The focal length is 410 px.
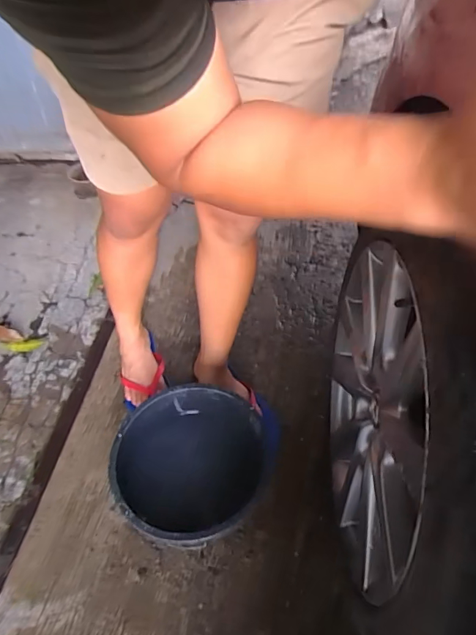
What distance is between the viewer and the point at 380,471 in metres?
0.533

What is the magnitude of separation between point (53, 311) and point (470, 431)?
1196mm

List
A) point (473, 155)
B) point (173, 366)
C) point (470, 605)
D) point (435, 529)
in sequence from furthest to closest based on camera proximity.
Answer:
point (173, 366)
point (435, 529)
point (470, 605)
point (473, 155)

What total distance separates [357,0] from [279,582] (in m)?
0.920

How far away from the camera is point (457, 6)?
1.512 ft

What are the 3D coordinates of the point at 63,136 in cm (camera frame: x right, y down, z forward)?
(-66.2, -68.4, 155.6)

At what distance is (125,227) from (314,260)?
2.223 feet

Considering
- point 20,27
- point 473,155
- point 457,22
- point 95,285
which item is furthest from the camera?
point 95,285

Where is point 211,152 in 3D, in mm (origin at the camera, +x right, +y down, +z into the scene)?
(-20, -124, 310)

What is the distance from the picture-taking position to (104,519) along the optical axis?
0.830 meters

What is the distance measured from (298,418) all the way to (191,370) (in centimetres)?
28.9

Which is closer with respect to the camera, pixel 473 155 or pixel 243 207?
pixel 473 155

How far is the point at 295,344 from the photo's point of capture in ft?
3.522

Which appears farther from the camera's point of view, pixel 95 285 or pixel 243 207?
pixel 95 285

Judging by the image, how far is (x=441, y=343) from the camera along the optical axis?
36.8 cm

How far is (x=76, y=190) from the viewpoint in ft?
5.414

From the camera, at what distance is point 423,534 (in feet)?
1.227

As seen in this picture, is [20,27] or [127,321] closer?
[20,27]

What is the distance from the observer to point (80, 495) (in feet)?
2.816

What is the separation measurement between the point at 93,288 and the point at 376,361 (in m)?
0.965

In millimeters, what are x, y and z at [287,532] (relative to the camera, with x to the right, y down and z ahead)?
(97, 425, 809)

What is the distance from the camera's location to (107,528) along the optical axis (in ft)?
2.704

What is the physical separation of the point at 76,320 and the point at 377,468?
97.4 cm
